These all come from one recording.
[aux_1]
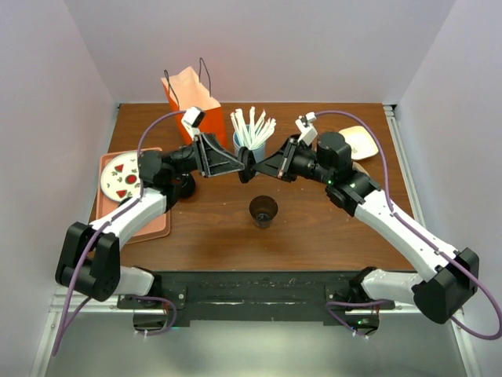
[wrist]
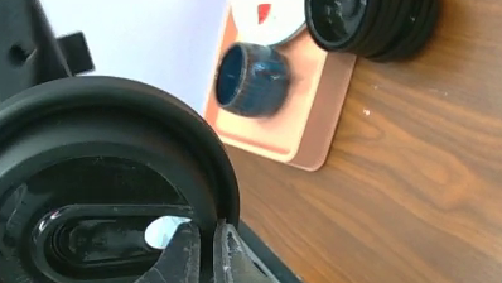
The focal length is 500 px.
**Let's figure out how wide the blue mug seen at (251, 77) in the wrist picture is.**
about 92 millimetres

